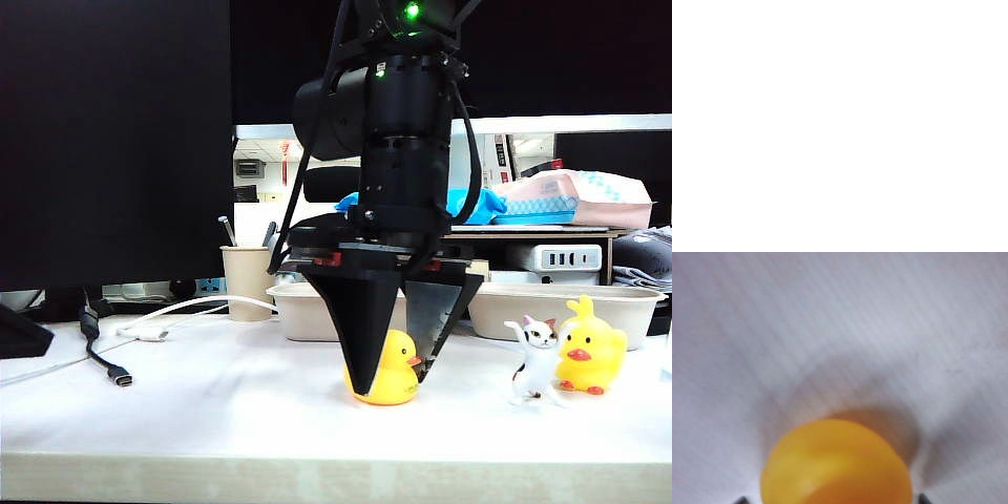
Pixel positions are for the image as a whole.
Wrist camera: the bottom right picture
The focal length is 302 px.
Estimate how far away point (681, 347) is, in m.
0.09
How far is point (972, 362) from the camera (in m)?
0.09
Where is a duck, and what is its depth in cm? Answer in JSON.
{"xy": [837, 478], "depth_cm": 8.0}
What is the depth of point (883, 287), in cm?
8.2
